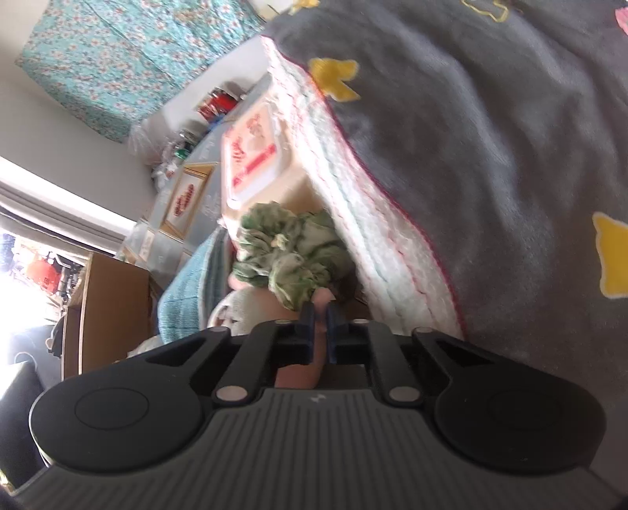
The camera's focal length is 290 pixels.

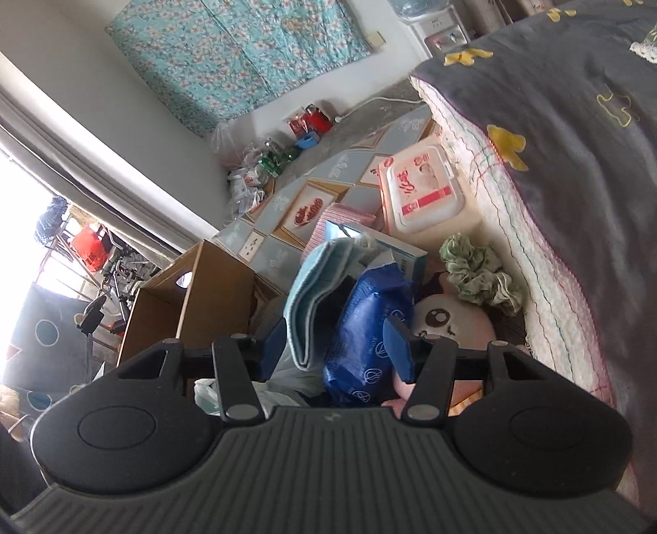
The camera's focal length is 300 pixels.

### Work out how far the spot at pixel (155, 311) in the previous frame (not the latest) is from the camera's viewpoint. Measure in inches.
It's roughly 16.3 inches from the lens.

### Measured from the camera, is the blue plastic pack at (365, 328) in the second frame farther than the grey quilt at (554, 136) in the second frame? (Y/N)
N

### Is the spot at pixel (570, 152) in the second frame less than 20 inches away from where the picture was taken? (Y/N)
Y

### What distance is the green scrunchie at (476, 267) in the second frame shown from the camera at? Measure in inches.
The depth is 10.0 inches.

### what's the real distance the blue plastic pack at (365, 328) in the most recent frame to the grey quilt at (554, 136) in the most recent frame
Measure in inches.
They're about 11.1 inches apart.

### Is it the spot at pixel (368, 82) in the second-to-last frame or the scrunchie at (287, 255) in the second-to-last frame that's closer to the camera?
The scrunchie at (287, 255) in the second-to-last frame, I think.

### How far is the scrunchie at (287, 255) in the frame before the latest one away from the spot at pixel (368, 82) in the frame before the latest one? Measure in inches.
It's about 5.8 inches.

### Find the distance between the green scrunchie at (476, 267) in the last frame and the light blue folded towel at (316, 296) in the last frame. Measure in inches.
roughly 5.7 inches

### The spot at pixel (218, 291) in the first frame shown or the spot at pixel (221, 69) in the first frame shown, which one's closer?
The spot at pixel (218, 291) in the first frame shown is closer to the camera.

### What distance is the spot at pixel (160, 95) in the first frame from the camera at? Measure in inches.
57.4 inches, roughly.

